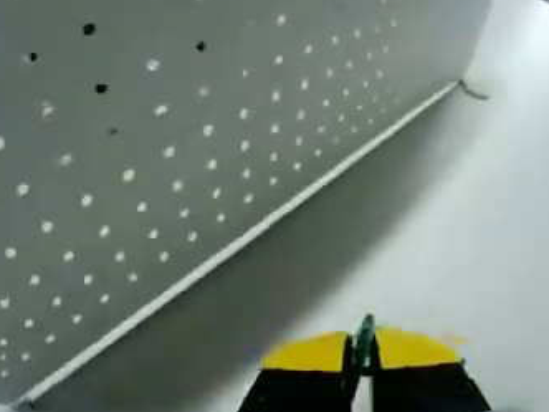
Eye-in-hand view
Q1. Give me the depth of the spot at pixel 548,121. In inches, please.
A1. Roughly 17.0 in.

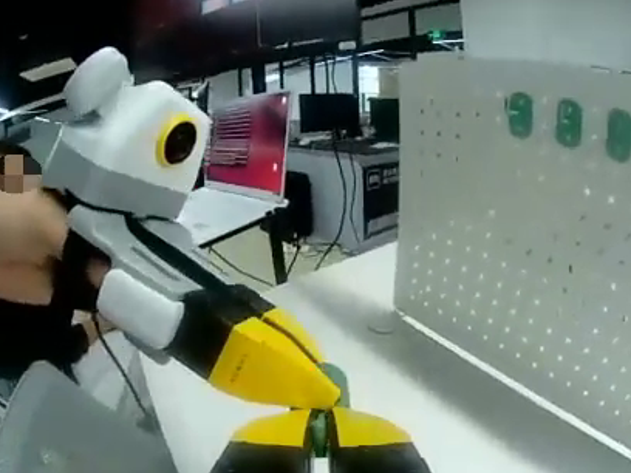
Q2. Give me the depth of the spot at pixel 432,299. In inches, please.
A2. Roughly 16.8 in.

